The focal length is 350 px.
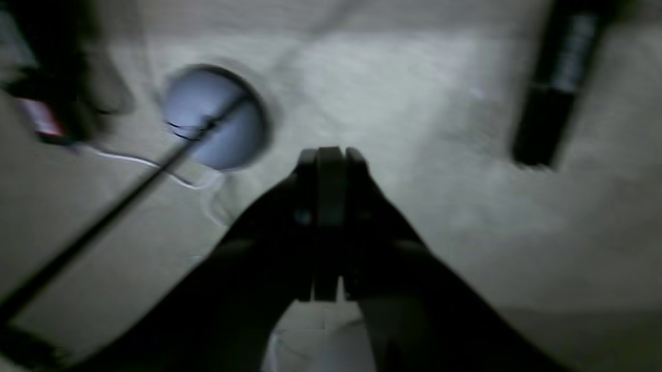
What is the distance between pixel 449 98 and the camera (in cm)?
26.9

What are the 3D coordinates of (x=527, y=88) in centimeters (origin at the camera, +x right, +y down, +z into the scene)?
(14.0, -7.0, 25.2)

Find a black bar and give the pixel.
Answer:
(548, 79)

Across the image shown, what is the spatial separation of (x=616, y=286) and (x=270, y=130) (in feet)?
1.177

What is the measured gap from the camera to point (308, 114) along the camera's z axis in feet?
1.001

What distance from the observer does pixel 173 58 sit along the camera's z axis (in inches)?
12.04

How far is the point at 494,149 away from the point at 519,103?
1.59 inches

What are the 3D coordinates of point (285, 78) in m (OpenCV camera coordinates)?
(-0.038, -0.089, 0.292)

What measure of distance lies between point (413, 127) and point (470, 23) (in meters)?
0.084

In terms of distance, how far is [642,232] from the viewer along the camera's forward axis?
293 mm

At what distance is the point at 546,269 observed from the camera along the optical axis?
0.338 m

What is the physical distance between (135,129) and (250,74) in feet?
0.502

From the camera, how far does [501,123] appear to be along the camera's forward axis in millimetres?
271

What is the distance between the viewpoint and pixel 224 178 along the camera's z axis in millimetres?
355

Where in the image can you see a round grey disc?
[215, 119]

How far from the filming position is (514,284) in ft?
1.172
